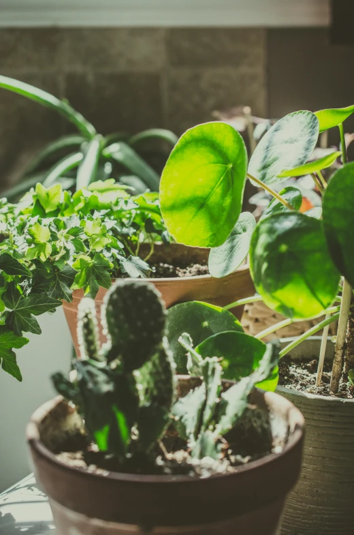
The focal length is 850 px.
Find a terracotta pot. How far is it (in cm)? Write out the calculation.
Position in the image: (168, 493)
Endpoints: (41, 485), (295, 481)
Span in pixels = sqrt((295 - 41)^2 + (485 - 481)^2) = 254 px
Real span ≈ 11.6 cm
Distance = focal length * real span / span in pixels = 850 * 11.6 / 254 = 38.8 cm
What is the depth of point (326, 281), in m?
0.456
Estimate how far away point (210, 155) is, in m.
0.524
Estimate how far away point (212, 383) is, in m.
0.446
